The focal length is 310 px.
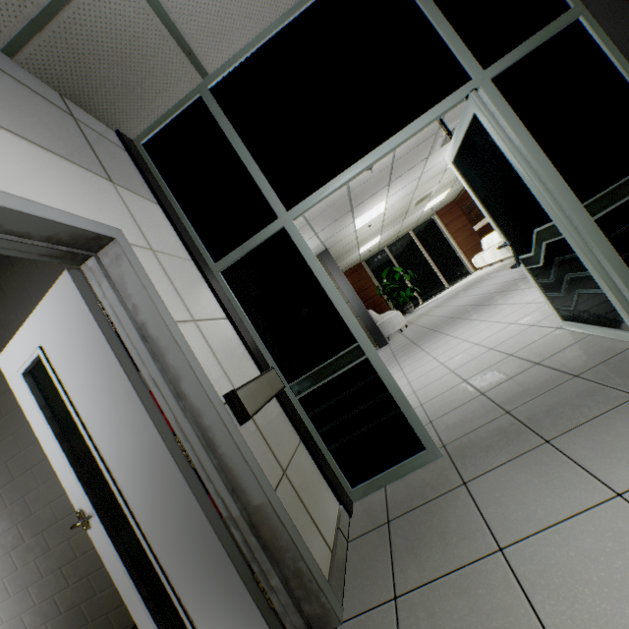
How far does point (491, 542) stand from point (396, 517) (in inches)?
24.4

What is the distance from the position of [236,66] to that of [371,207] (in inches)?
239

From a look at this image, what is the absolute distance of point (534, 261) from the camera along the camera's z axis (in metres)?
2.68

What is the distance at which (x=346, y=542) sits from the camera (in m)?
1.89

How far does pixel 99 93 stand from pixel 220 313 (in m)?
1.65

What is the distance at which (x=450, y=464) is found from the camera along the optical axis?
2.03 metres

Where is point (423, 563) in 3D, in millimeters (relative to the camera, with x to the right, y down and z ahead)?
(503, 1153, 1456)

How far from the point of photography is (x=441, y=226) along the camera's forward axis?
14.6 m

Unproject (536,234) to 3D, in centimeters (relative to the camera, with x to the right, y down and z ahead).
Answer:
(168, -61, 239)

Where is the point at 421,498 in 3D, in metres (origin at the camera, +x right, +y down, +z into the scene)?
(0.64, 1.11, 1.89)

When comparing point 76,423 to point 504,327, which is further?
point 504,327

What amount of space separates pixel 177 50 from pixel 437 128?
5.22 metres

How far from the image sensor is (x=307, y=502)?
1.79m

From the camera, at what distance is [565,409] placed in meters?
1.88

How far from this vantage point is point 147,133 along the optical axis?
2.52m

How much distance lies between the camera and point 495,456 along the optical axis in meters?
1.85

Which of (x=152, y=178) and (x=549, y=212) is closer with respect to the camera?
(x=549, y=212)

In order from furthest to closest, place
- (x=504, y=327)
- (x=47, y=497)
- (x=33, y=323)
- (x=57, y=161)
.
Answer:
(x=504, y=327)
(x=47, y=497)
(x=33, y=323)
(x=57, y=161)

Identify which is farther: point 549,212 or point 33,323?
point 549,212

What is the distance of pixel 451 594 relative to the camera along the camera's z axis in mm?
1246

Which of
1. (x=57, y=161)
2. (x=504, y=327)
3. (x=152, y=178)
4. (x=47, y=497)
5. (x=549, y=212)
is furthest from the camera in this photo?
(x=504, y=327)

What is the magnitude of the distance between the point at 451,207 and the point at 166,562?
1590 centimetres

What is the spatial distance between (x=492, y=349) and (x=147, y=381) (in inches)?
137
